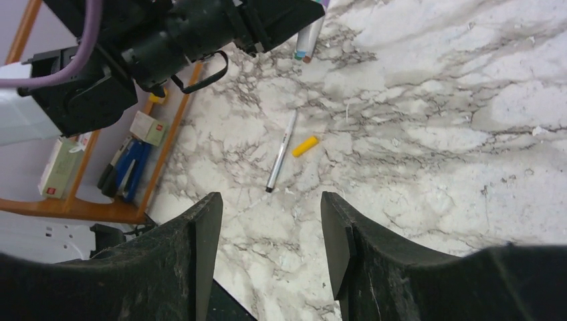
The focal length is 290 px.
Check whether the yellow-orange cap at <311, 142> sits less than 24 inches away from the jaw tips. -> yep
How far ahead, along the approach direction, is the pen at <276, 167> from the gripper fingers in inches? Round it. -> 7 inches
